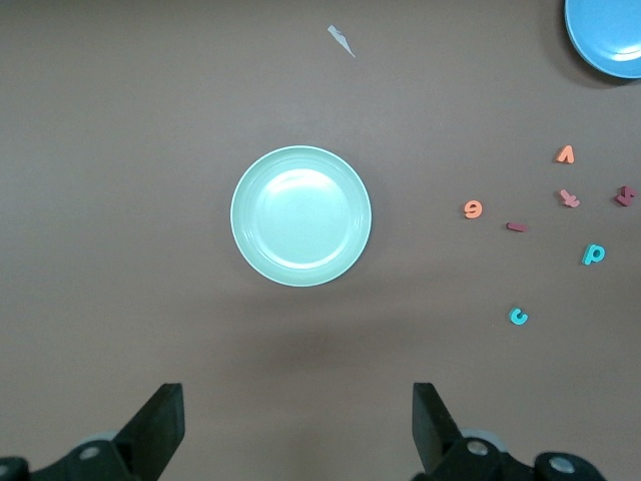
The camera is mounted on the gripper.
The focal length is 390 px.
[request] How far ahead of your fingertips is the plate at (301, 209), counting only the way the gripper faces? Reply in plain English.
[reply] Only counting the approach direction, the plate at (301, 209) is forward of the fingertip plane by 40.6 cm.
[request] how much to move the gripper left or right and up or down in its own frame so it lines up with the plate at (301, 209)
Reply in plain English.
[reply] Aligning the claw with the plate at (301, 209) in the gripper's own frame takes 2.2 cm to the left and 7.7 cm up.
